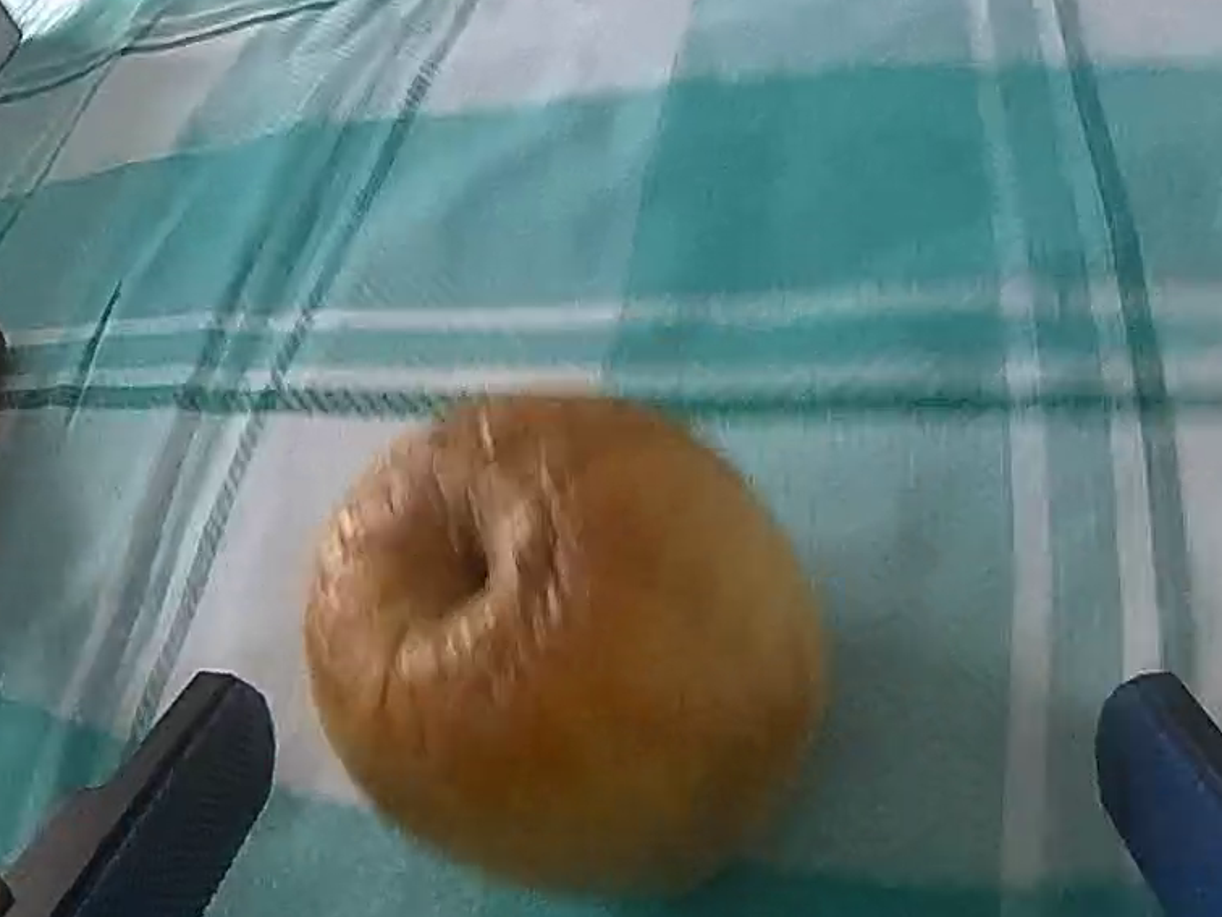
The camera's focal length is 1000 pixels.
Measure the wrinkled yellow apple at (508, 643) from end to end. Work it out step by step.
Actual size: about 6.1 cm
Opposite edges: (306, 643), (821, 643)
Apparent size = 821 - 306 = 515 px
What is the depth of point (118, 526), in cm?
19.2
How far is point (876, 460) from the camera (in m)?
0.161
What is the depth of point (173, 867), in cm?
8.2
